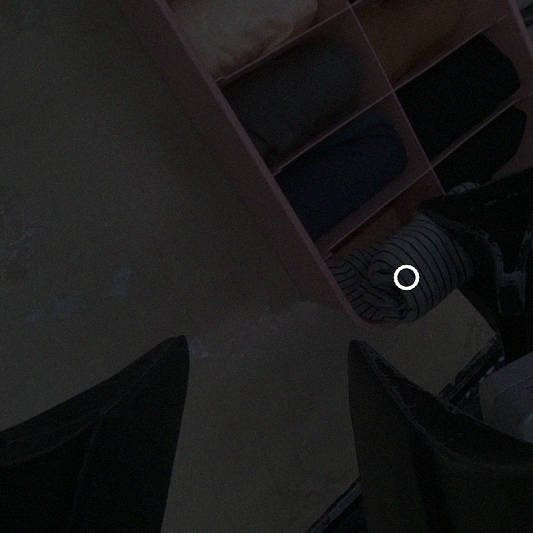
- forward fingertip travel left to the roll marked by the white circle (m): 0.09
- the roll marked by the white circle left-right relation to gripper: right
